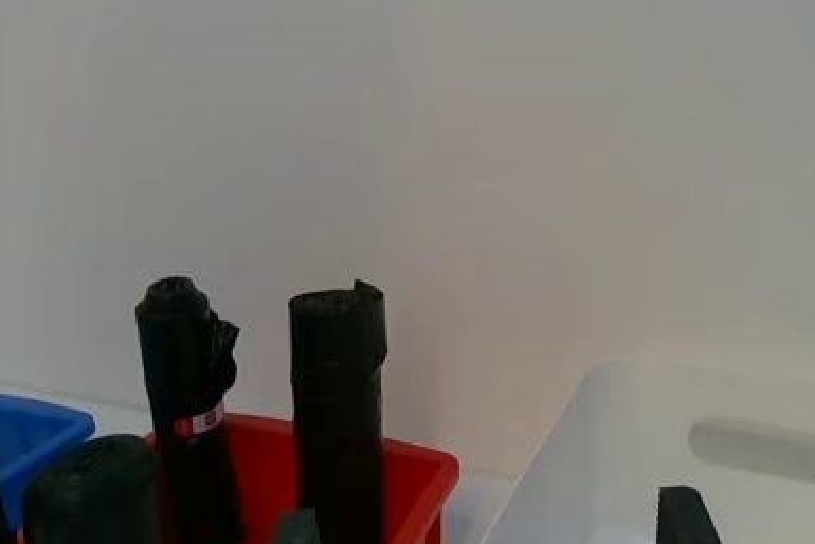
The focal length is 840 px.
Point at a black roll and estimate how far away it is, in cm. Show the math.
Pixel: (339, 348)
Opposite edges: (295, 437), (379, 433)
Size in pixels = sqrt((379 - 295)**2 + (437 - 433)**2) = 84 px
True size ~ 4.3 cm
Distance = focal length * true size / size in pixels = 840 * 4.3 / 84 = 43.0 cm
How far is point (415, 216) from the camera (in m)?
0.519
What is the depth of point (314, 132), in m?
0.523
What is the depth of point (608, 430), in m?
0.469
